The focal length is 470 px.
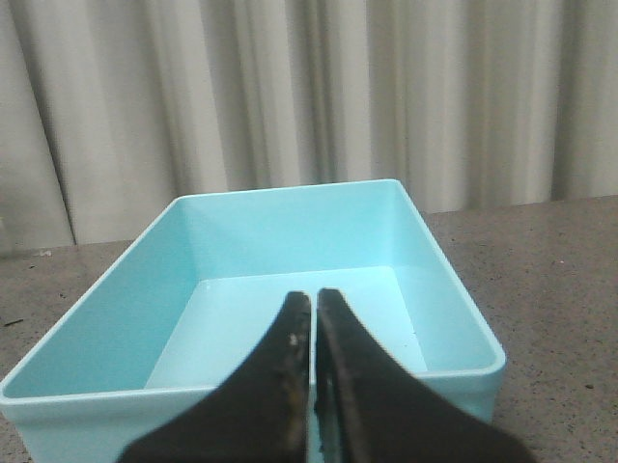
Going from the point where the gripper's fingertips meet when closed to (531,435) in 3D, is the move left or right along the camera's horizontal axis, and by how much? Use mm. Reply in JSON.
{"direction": "right", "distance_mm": 143}

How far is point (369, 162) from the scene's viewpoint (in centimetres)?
65.2

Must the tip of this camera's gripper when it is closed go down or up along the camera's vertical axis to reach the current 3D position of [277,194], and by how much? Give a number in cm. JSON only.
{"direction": "up", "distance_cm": 5.2}

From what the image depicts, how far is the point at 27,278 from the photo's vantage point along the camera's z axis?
0.595 meters

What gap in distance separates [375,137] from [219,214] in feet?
0.821

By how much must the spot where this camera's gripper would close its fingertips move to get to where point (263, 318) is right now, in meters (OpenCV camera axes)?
(-0.044, 0.069, 0.337)

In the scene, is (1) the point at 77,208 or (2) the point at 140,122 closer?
(2) the point at 140,122

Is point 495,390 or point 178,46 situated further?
point 178,46

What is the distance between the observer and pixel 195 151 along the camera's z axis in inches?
26.12

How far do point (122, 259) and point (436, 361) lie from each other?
0.797ft

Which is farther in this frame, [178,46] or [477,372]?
[178,46]

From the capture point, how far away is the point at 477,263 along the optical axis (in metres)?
0.543

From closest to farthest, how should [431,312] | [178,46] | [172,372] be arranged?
[431,312], [172,372], [178,46]

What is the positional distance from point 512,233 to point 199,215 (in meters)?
0.397

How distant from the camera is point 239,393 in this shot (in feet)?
0.222

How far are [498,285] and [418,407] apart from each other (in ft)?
1.538

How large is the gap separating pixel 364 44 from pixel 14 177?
0.500 m

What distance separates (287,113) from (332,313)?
55.8cm

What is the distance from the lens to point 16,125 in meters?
0.629

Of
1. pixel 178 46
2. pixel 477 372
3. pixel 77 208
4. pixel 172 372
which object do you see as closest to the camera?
pixel 477 372

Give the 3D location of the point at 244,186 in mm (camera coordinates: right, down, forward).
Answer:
(-93, -37, 681)

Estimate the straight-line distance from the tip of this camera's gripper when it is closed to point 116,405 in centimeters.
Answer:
14.7

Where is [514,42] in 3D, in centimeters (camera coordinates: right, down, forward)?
(27.3, -22.6, 64.2)

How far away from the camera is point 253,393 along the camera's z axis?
6.8 cm

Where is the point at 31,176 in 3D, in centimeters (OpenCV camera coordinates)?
(-37.8, -4.9, 65.4)

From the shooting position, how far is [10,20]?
593mm

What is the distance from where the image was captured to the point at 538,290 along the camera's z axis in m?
0.479
